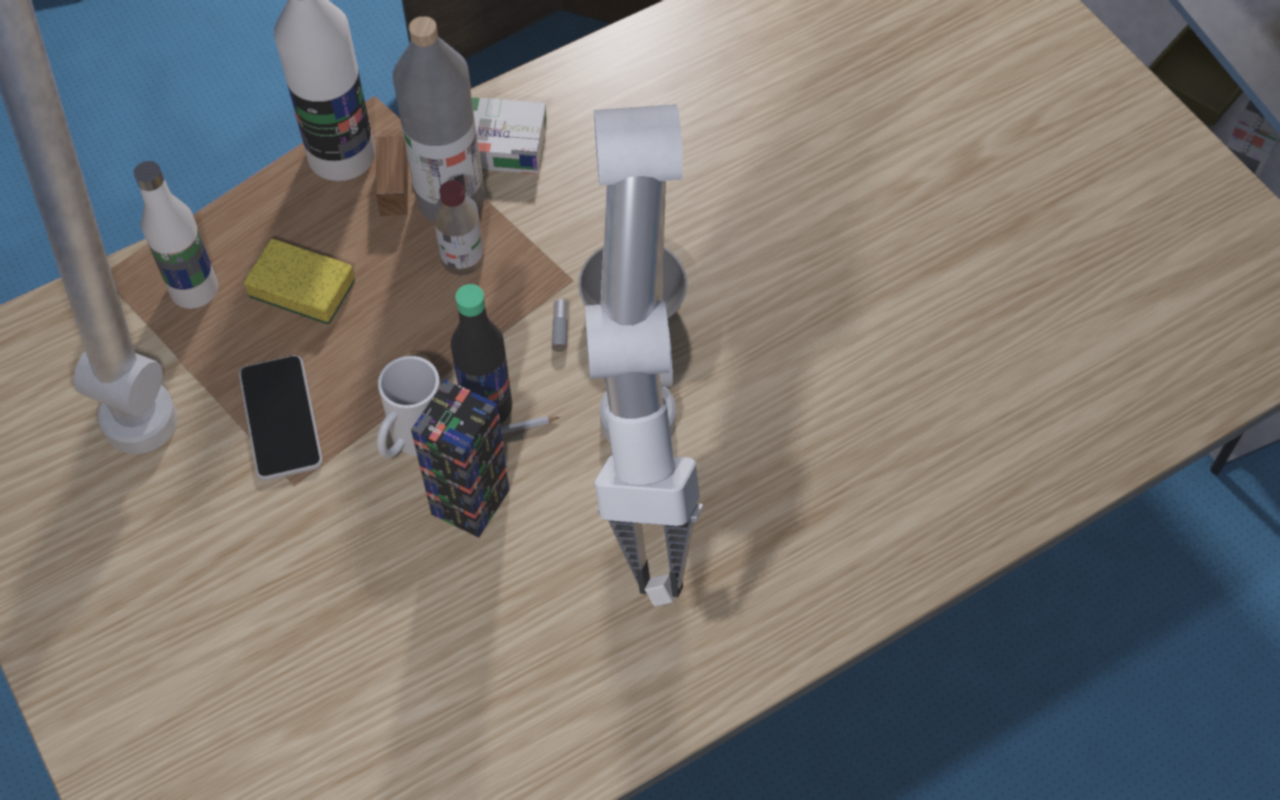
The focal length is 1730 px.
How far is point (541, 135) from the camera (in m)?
2.22
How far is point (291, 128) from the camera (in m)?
3.25
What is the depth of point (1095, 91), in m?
2.29
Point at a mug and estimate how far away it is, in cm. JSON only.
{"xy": [404, 389], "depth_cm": 200.3}
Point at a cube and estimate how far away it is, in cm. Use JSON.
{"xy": [660, 590], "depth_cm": 171.6}
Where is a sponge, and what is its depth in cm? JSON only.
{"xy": [299, 281], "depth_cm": 209.8}
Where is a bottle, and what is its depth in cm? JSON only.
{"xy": [437, 117], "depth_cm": 200.4}
